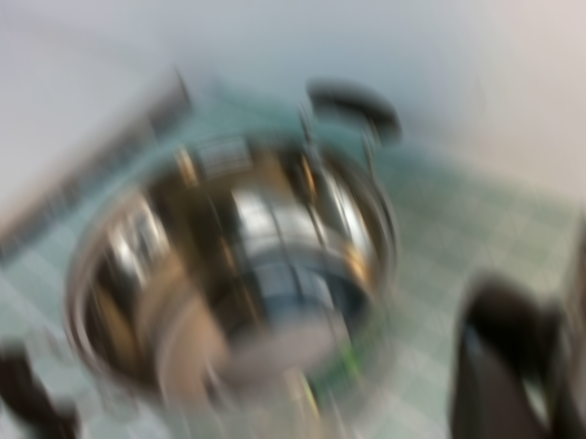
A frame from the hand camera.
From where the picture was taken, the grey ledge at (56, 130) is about 27.7 in away.
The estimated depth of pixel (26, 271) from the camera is 22.3 in.
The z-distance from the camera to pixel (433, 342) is 17.4 in.
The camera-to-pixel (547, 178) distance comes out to 20.2 in.
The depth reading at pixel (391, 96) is 22.2 in.
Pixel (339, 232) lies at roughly 18.7 in from the camera.
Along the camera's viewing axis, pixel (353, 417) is 15.7 in out.
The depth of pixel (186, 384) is 18.0 in.
